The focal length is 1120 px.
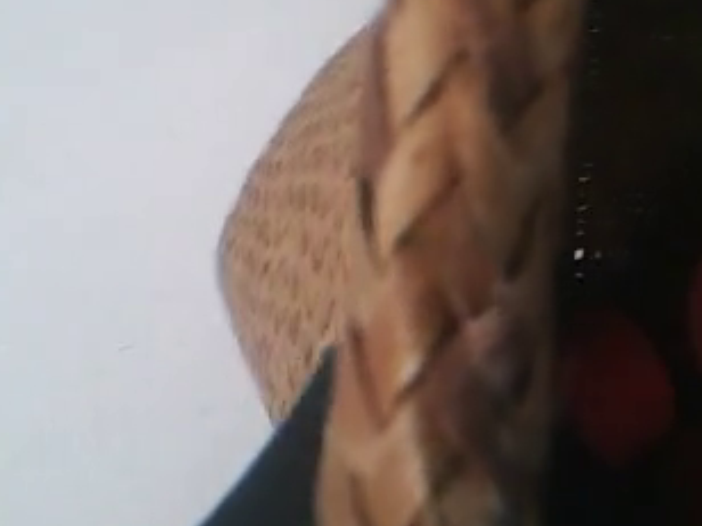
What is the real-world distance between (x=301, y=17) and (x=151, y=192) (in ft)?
0.36

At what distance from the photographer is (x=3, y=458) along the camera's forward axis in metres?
0.44

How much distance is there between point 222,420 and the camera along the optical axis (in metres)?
0.44

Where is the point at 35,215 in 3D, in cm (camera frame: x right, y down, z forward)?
(-13.6, -2.1, 49.3)

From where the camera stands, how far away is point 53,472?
0.44 m

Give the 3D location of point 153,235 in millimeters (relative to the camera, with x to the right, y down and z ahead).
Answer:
(-83, -12, 479)

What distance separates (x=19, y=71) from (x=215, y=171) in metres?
0.12

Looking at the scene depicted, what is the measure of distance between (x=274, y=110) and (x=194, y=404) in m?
0.14

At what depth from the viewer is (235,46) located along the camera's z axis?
0.52 metres

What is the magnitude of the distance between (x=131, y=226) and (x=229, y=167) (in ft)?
0.16

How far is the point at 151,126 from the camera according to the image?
506 mm

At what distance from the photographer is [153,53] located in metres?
0.53

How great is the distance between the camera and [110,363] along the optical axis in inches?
17.88

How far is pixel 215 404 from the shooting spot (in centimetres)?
44.0

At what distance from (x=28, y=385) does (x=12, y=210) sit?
0.08 meters

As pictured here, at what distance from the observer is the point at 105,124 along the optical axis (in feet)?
1.68

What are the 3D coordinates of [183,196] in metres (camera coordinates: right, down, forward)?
(-0.072, -0.029, 0.485)
